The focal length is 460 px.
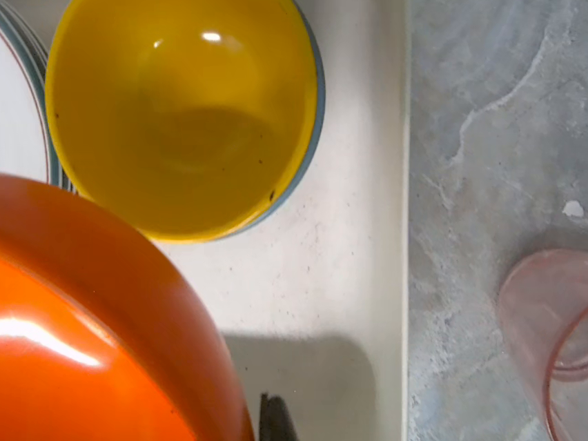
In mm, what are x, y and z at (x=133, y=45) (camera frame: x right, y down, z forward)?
(-72, -73, 193)

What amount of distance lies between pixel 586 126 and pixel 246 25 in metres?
0.161

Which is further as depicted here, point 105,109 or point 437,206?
point 437,206

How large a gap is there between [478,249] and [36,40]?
23.7 cm

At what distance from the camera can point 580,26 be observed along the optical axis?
21.9cm

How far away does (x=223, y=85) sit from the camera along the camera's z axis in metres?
0.212

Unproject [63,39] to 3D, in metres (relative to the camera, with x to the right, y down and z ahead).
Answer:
(-0.091, -0.067, 0.168)

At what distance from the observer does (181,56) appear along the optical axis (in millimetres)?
206

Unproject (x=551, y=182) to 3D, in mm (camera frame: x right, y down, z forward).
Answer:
(118, -19, 231)

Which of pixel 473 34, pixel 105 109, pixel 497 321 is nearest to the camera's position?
pixel 105 109

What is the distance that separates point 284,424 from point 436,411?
0.187 meters

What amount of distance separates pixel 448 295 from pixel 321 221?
2.73 inches

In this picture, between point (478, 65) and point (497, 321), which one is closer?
point (478, 65)

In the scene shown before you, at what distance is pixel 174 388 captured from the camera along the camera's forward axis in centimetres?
6.7

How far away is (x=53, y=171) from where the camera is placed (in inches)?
8.23

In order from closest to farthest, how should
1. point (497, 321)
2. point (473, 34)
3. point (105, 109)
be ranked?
point (105, 109), point (473, 34), point (497, 321)

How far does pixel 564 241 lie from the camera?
0.236 metres

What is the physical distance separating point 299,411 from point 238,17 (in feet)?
0.608

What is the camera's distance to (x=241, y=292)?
0.249m

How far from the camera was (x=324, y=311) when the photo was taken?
0.247 metres

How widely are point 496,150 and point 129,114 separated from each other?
173 millimetres

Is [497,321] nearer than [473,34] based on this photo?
No

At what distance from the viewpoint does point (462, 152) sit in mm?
232
